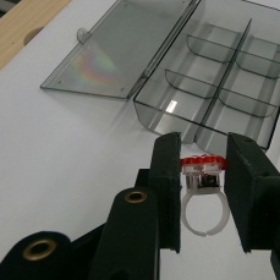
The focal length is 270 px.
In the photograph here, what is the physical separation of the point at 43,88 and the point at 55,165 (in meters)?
0.098

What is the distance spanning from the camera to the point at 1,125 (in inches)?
11.72

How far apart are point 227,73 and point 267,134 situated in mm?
88

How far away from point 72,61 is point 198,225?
23.2 cm

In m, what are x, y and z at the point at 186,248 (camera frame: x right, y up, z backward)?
(0.039, -0.090, -0.216)

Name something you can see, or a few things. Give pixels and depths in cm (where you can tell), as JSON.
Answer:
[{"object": "tray", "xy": [223, 77], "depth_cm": 26.7}, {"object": "lid", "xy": [122, 49], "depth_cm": 32.0}, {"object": "ring", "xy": [202, 190]}]

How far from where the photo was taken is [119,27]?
347mm

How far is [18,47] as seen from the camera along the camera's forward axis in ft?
1.281

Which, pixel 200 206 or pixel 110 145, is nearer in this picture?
pixel 200 206

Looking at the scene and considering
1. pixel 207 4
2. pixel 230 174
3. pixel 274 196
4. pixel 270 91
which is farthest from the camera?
pixel 207 4

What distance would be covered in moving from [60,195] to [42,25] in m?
0.275

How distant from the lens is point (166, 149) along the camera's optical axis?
0.305 feet

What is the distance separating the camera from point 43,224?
0.241 metres

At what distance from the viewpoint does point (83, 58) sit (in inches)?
12.79

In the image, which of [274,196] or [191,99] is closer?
[274,196]

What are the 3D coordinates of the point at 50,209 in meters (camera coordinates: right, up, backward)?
(-0.077, -0.061, -0.246)

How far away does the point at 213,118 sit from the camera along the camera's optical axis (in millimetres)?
270

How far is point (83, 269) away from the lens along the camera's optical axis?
6.5cm
